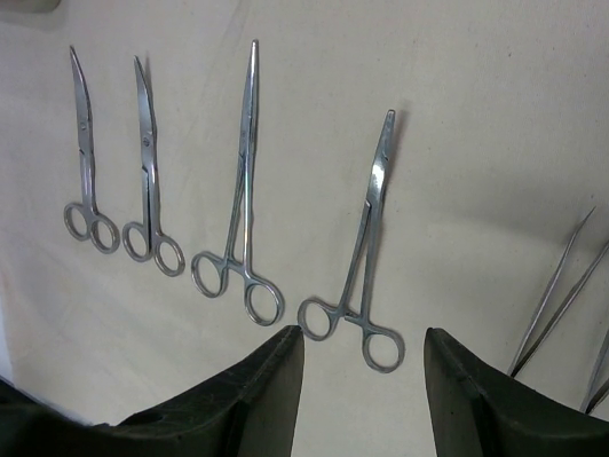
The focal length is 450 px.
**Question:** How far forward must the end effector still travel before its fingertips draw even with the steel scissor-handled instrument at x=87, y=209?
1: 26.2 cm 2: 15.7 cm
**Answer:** 2

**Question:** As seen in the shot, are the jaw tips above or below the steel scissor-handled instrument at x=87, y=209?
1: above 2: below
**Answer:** 2

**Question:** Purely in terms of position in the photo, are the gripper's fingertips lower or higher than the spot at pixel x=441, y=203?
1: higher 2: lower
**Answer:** 2

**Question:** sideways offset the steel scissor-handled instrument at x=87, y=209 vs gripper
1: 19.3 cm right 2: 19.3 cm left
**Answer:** 2

